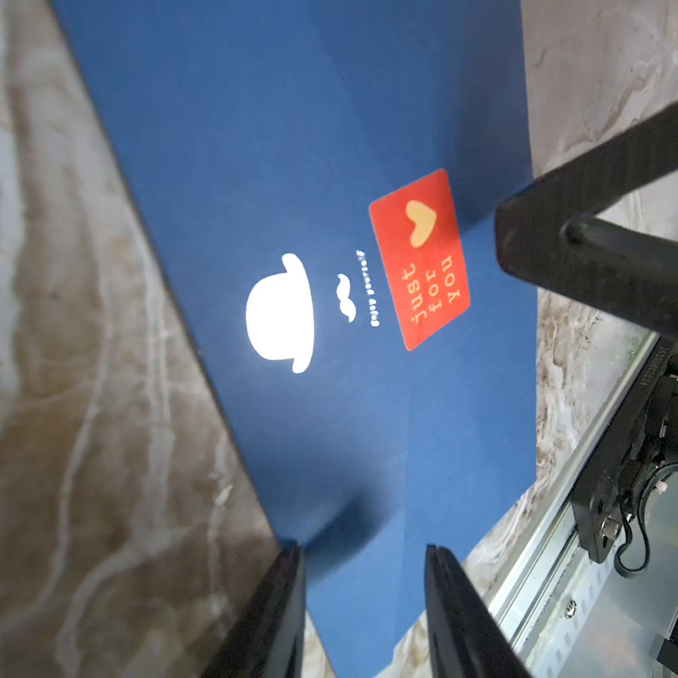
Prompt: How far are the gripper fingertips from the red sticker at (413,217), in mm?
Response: approximately 83 mm

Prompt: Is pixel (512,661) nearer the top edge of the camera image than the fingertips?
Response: no

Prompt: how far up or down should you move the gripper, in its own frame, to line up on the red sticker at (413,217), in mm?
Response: up 73 mm

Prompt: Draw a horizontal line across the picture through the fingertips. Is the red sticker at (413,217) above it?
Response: yes

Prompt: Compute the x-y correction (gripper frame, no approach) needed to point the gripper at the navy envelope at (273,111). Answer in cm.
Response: left 1.7 cm, up 9.3 cm

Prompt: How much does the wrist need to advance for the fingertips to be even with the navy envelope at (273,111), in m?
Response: approximately 0.020 m

